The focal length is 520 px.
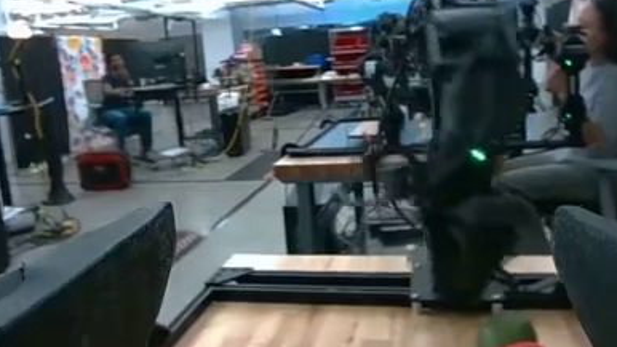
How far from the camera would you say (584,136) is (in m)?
1.696

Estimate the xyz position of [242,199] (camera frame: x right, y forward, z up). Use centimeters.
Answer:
(-53.9, 429.1, -20.3)

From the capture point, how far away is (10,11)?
192.97 inches

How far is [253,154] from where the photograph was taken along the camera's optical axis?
5788 mm

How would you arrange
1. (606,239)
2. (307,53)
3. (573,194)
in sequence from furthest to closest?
(307,53)
(573,194)
(606,239)

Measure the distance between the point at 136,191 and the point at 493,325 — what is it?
180.02 inches

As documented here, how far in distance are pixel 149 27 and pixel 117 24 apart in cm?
33.5

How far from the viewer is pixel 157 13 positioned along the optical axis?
5481 mm

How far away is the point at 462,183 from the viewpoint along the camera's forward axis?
60.1 cm

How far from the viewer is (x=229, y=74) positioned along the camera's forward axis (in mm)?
5630

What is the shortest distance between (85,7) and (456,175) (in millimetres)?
5613

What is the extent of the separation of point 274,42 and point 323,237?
3.813 metres

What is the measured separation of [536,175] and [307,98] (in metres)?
3.963

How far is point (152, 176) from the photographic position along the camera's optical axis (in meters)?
5.272

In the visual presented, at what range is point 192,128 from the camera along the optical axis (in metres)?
5.983

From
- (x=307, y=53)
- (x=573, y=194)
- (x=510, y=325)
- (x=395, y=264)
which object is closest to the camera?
(x=510, y=325)

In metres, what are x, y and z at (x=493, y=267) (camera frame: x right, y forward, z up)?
(0.246, 0.688, -0.125)

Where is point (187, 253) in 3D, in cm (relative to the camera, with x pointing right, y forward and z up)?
(-74.3, 326.6, -48.9)

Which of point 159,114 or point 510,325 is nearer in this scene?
point 510,325

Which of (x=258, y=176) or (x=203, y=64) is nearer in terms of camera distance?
(x=258, y=176)

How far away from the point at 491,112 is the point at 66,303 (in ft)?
1.817

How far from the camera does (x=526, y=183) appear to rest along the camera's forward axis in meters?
1.796

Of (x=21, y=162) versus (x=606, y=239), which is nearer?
(x=606, y=239)
